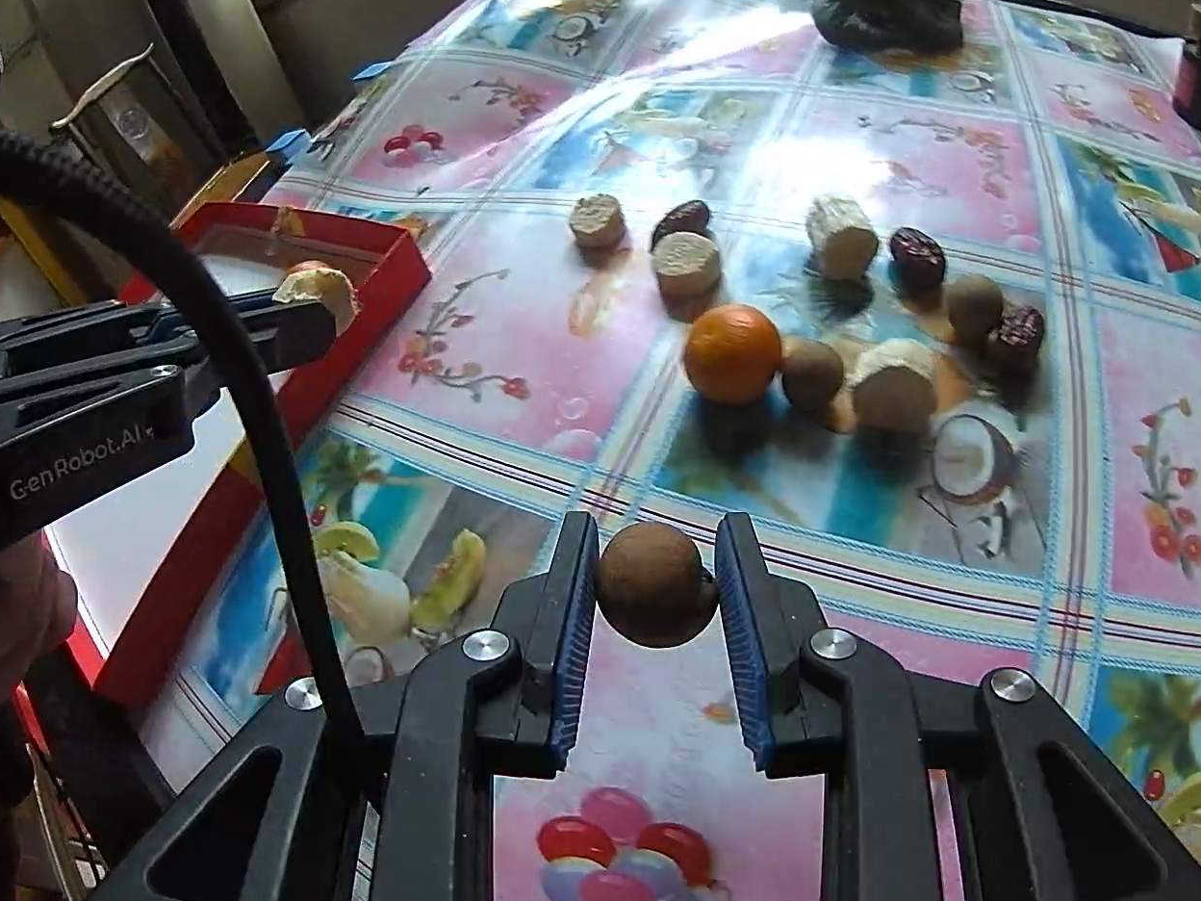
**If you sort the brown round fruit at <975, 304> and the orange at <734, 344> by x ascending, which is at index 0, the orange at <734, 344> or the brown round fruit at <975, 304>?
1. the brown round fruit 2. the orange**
2

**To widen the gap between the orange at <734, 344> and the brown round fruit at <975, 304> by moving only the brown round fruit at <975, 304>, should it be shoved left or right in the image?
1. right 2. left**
1

